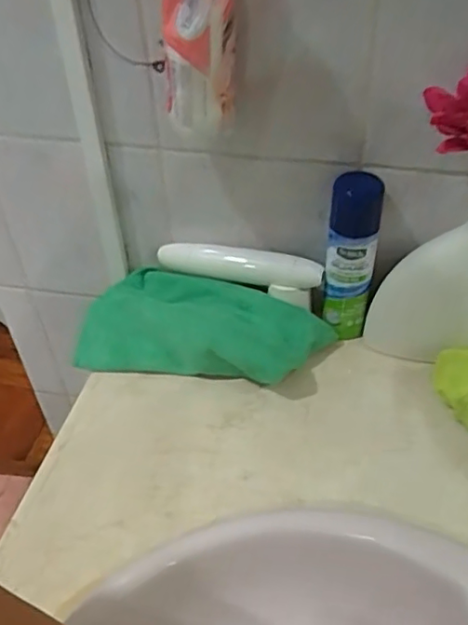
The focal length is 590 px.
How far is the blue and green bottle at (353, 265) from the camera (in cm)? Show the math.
Opposite edges: (360, 170), (339, 339)
True size ≈ 17.4 cm
Apparent size = √((360 - 339)² + (339 - 170)²) = 170 px
Distance from the camera = focal length × true size / apparent size = 590 × 17.4 / 170 = 60.4 cm
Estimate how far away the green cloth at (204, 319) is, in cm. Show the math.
Opposite edges: (85, 316), (336, 336)
True size ≈ 26.7 cm
Apparent size = √((336 - 85)² + (336 - 316)²) = 252 px
Distance from the camera = focal length × true size / apparent size = 590 × 26.7 / 252 = 62.5 cm
